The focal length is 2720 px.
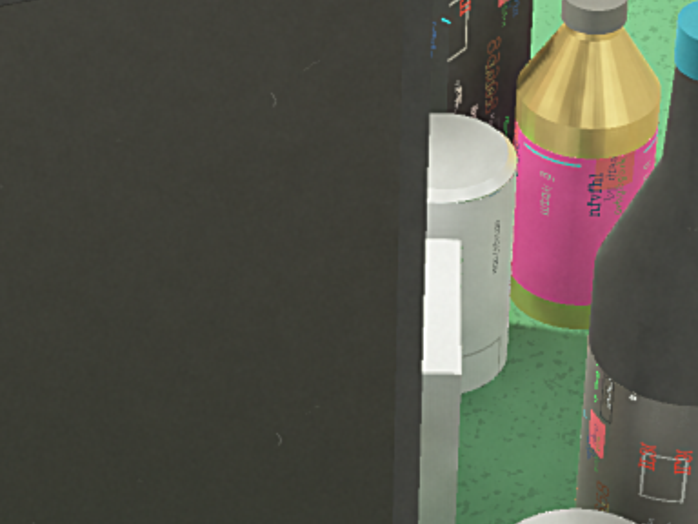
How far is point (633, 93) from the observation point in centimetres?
124.6

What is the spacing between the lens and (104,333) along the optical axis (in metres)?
0.767

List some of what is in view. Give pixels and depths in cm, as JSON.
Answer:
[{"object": "bottle", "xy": [691, 341], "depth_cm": 102.6}]

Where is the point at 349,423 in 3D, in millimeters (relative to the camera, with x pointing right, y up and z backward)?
(0, -49, -823)

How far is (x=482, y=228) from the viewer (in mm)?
1214

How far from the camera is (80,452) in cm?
79.1

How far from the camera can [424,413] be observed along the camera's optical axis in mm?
1152

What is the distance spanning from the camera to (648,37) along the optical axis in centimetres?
151.4

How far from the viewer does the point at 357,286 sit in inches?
31.16

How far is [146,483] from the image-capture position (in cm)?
80.8

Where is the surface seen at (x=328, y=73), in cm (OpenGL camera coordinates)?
(-0.6, 5.1, -74.1)
